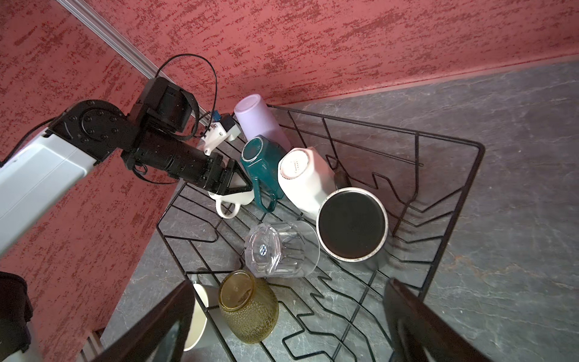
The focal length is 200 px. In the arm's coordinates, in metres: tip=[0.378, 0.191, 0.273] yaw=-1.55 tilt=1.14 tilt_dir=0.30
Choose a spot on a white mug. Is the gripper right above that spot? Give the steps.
White mug: pixel (304, 172)
Spot straight below the gripper: (380, 311)
Error right in the picture ≈ -0.036 m
Error up in the picture ≈ 0.144 m
Picture right, in the arm's axes = (cos(yaw), sin(yaw)) = (cos(-1.55), sin(-1.55)) = (0.021, -1.000)
Picture up, in the arm's axes = (-sin(yaw), cos(yaw)) = (1.000, 0.021)
Move = error right × picture right + error up × picture up = -0.036 × (0.021, -1.000) + 0.144 × (1.000, 0.021) = (0.143, 0.039) m
Target = tip + move = (0.378, 0.191) + (0.143, 0.039) = (0.521, 0.230) m
Distance to move = √(0.143² + 0.039²) = 0.148 m
Lined up (within 0.02 m)? 0.148 ≥ 0.02, so no
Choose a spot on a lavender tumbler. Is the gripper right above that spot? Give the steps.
Lavender tumbler: pixel (256, 118)
Spot straight below the gripper: (380, 311)
Error right in the picture ≈ -0.129 m
Error up in the picture ≈ 0.295 m
Picture right, in the arm's axes = (cos(yaw), sin(yaw)) = (cos(-1.55), sin(-1.55)) = (0.021, -1.000)
Picture up, in the arm's axes = (-sin(yaw), cos(yaw)) = (1.000, 0.021)
Move = error right × picture right + error up × picture up = -0.129 × (0.021, -1.000) + 0.295 × (1.000, 0.021) = (0.292, 0.135) m
Target = tip + move = (0.378, 0.191) + (0.292, 0.135) = (0.670, 0.326) m
Distance to move = √(0.292² + 0.135²) = 0.322 m
Lined up (within 0.02 m)? 0.322 ≥ 0.02, so no
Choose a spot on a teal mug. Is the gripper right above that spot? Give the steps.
Teal mug: pixel (262, 152)
Spot straight below the gripper: (380, 311)
Error right in the picture ≈ -0.108 m
Error up in the picture ≈ 0.206 m
Picture right, in the arm's axes = (cos(yaw), sin(yaw)) = (cos(-1.55), sin(-1.55)) = (0.021, -1.000)
Picture up, in the arm's axes = (-sin(yaw), cos(yaw)) = (1.000, 0.021)
Move = error right × picture right + error up × picture up = -0.108 × (0.021, -1.000) + 0.206 × (1.000, 0.021) = (0.204, 0.112) m
Target = tip + move = (0.378, 0.191) + (0.204, 0.112) = (0.582, 0.303) m
Distance to move = √(0.204² + 0.112²) = 0.233 m
Lined up (within 0.02 m)? 0.233 ≥ 0.02, so no
